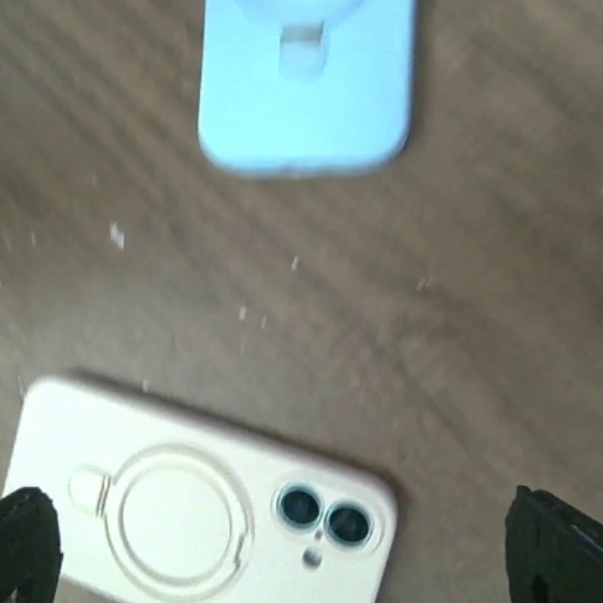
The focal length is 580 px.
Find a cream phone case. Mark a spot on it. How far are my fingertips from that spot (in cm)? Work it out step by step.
Where the fingertips would meet: pixel (283, 523), depth ~ 9.5 cm
Cream phone case: pixel (222, 530), depth ~ 20.8 cm
Forward = object depth - fingertip depth = 20.8 - 9.5 = 11.3 cm
Right of the fingertips ~ -2.0 cm
Down from the fingertips ~ 4.4 cm
Distance = sqrt(forward**2 + right**2 + down**2) = sqrt(11.3**2 + (-2.0)**2 + 4.4**2) = 12.3 cm
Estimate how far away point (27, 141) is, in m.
0.242
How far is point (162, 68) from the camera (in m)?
0.227
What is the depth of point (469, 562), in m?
0.199
